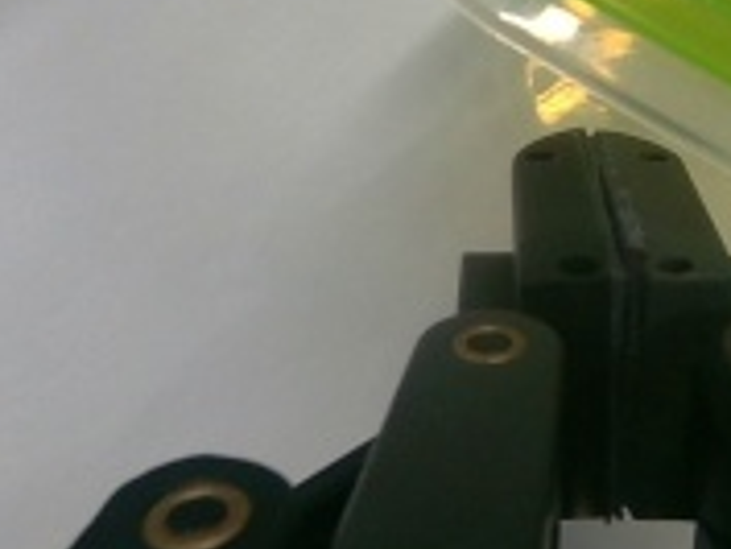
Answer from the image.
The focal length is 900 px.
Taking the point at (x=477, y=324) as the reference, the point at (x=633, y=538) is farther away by 3.1 cm.
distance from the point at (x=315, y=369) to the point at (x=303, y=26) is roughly 5.6 cm
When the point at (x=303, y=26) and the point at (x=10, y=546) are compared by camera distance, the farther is the point at (x=303, y=26).
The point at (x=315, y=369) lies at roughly 12.5 cm from the camera.
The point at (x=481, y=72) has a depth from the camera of 13.9 cm.
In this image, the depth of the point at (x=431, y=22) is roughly 14.4 cm.
